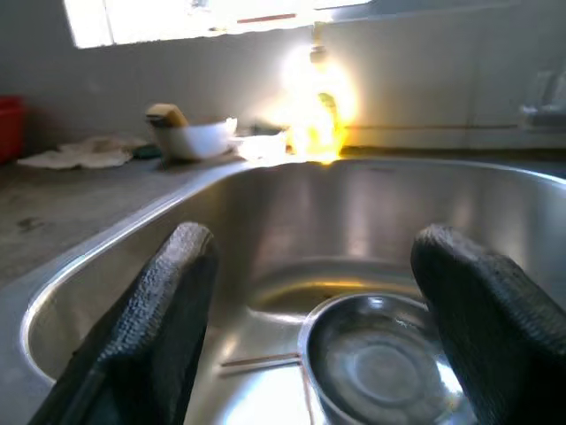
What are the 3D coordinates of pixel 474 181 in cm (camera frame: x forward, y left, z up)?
(47.1, -25.3, 3.6)

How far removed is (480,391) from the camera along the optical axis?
0.236ft

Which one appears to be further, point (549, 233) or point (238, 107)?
point (238, 107)

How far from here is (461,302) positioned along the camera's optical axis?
78 millimetres

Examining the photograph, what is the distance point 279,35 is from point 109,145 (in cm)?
37.0

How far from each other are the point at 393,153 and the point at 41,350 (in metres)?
0.48

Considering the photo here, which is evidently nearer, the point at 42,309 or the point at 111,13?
the point at 42,309

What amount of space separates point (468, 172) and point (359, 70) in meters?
0.22

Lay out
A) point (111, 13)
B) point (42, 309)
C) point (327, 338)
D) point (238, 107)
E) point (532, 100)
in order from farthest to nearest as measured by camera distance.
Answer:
1. point (111, 13)
2. point (238, 107)
3. point (532, 100)
4. point (327, 338)
5. point (42, 309)

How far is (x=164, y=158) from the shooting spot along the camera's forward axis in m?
0.60

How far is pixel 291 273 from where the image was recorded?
0.56 m

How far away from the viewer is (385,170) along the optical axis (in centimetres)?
52.0

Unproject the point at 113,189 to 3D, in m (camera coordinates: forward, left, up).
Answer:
(0.455, 0.213, 0.024)

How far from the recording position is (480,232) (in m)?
0.47

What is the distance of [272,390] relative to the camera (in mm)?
397

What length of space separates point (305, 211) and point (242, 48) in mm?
284

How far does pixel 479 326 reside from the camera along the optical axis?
0.233 ft
